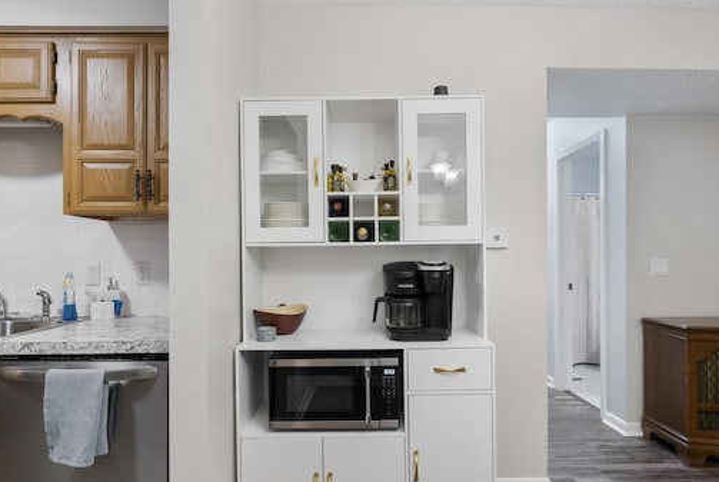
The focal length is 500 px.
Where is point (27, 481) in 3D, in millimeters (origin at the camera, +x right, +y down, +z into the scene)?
(-1192, 864, 1783)

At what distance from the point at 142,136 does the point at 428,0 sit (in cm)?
163

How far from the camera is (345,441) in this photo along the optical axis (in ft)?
6.80

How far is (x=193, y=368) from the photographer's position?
1701 mm

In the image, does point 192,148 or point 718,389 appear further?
point 718,389

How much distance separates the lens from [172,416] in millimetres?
1700

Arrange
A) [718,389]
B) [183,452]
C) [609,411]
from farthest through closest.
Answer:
1. [609,411]
2. [718,389]
3. [183,452]

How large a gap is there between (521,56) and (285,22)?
4.23 ft

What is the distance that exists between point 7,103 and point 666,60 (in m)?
3.34

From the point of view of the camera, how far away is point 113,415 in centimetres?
176

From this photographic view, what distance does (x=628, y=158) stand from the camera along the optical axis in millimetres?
3576

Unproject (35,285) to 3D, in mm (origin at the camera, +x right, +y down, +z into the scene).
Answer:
(-1644, 226, 2547)

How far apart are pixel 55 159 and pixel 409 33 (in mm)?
1960

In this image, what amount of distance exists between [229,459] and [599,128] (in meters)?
3.53

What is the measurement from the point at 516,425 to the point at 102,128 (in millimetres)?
2541

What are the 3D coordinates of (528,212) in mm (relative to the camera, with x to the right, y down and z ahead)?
(915, -153, 2740)

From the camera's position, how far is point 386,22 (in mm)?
2761

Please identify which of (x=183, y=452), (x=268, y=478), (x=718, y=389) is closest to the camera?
(x=183, y=452)

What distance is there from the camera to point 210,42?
1784 mm

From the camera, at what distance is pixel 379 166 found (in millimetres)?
2704

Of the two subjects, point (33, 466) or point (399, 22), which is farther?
point (399, 22)

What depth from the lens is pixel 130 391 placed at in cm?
177

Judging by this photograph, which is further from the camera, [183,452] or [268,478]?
[268,478]
